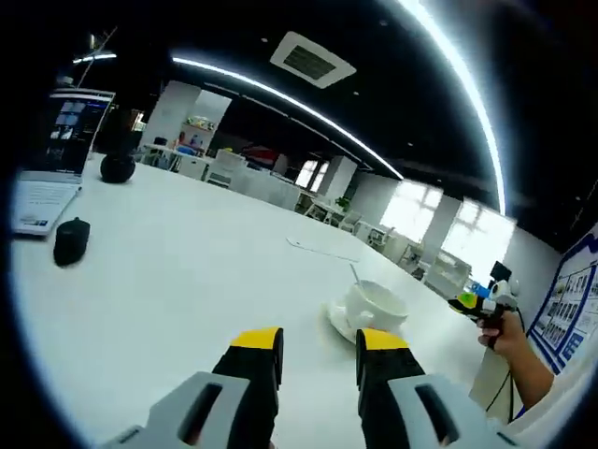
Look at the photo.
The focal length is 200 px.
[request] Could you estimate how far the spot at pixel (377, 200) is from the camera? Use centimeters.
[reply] approx. 605.6 cm
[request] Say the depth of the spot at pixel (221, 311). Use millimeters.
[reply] approx. 203 mm
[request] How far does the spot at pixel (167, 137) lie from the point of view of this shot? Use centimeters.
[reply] approx. 332.0 cm
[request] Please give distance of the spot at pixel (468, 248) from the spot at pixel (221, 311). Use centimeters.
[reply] approx. 495.5 cm
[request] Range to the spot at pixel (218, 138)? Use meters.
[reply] approx. 4.294 m
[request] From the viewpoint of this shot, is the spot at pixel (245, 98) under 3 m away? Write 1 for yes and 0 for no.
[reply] 0
